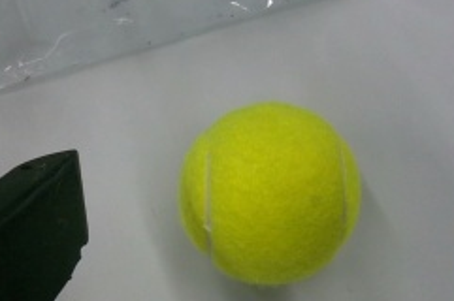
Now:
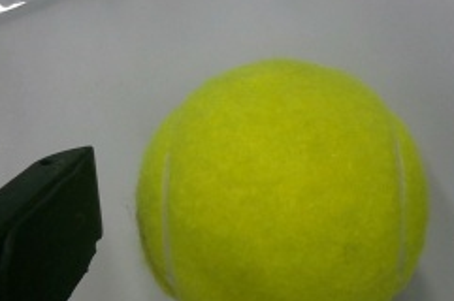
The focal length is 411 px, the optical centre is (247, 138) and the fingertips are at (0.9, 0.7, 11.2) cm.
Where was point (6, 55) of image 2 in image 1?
[62, 100]
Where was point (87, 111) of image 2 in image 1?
[125, 141]
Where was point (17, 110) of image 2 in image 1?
[69, 139]
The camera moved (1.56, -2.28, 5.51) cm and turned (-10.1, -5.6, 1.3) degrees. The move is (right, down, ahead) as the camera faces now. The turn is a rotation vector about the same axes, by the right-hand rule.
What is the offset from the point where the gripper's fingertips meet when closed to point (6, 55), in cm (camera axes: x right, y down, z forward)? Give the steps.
Match in image 1: (62, 100)
Lens distortion: small
With the camera's turn undone = (62, 100) rotated by (10.1, 5.6, -1.3) degrees = (102, 32)
Disparity in x = 102 - 6 = 96 px
Pixels from centre = 102 - 247 = -145 px
Depth = (focal length * move right - pixels from centre * move ahead) / disparity = (411 * 1.56 - (-145) * 5.51) / 96 = (641.16 - (-798.95)) / 96 = 1440.11 / 96 = 15.0 cm
Right of the camera = (x - centre x) * depth / focal length = (6 - 247) * 15.0 / 411 = -8.8 cm
Down from the camera = (y - centre y) * depth / focal length = (55 - 138) * 15.0 / 411 = -3.0 cm
Offset = (right, down, depth) - fingertips = (-8.8, -3.0, 15.0) - (0.9, 0.7, 11.2) = (-9.7, -3.7, 3.8) cm
Between the fingers? no
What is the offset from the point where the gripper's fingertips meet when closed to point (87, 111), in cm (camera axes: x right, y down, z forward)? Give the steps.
Match in image 1: (125, 141)
Lens distortion: small
With the camera's turn undone = (125, 141) rotated by (10.1, 5.6, -1.3) degrees = (166, 71)
Disparity in x = 166 - 87 = 79 px
Pixels from centre = 166 - 247 = -81 px
Depth = (focal length * move right - pixels from centre * move ahead) / disparity = (411 * 1.56 - (-81) * 5.51) / 79 = (641.16 - (-446.31)) / 79 = 1087.47 / 79 = 13.8 cm
Right of the camera = (x - centre x) * depth / focal length = (87 - 247) * 13.8 / 411 = -5.4 cm
Down from the camera = (y - centre y) * depth / focal length = (111 - 138) * 13.8 / 411 = -0.9 cm
Offset = (right, down, depth) - fingertips = (-5.4, -0.9, 13.8) - (0.9, 0.7, 11.2) = (-6.3, -1.6, 2.6) cm
Between the fingers? no
